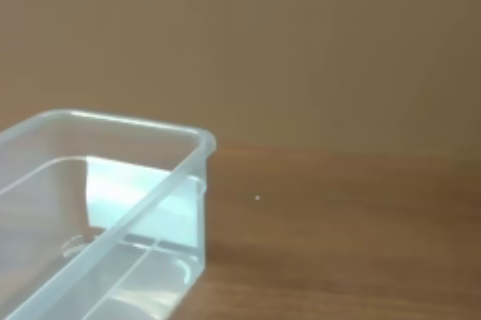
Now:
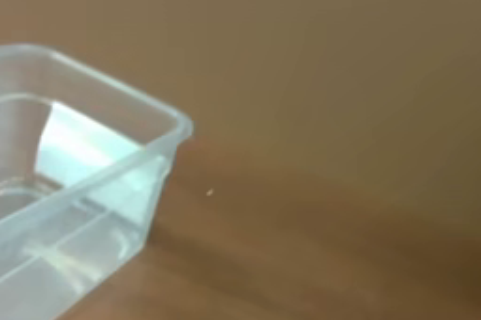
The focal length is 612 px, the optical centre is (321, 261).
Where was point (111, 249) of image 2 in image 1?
[175, 276]
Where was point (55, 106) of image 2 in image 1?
[89, 160]
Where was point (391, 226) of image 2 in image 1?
[446, 178]
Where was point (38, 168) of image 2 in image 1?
[92, 222]
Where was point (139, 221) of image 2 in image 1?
[193, 242]
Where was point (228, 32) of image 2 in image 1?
[233, 40]
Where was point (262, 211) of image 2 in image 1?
[312, 201]
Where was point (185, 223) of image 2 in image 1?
[240, 233]
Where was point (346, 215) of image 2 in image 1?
[397, 180]
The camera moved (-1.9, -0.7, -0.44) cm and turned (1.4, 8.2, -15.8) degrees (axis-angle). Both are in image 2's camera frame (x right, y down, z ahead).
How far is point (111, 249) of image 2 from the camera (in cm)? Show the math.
In image 1: (175, 276)
Lens distortion: small
With the camera's turn undone = (175, 276) rotated by (-1.4, -8.2, 15.8) degrees = (79, 237)
Disparity in x = 79 − 111 = -32 px
Pixels from centre = 79 − 321 = -242 px
Depth = (focal length × move right − pixels from centre × move ahead) / disparity = (612 × (-1.9) − (-242) × (-0.44)) / (-32) = (-1162.8 − 106.48) / (-32) = -1269.28 / (-32) = 39.7 cm
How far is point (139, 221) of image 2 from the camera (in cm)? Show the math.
In image 1: (193, 242)
Lens distortion: small
With the camera's turn undone = (193, 242) rotated by (-1.4, -8.2, 15.8) degrees = (108, 209)
Disparity in x = 108 − 139 = -31 px
Pixels from centre = 108 − 321 = -213 px
Depth = (focal length × move right − pixels from centre × move ahead) / disparity = (612 × (-1.9) − (-213) × (-0.44)) / (-31) = (-1162.8 − 93.72) / (-31) = -1256.52 / (-31) = 40.5 cm
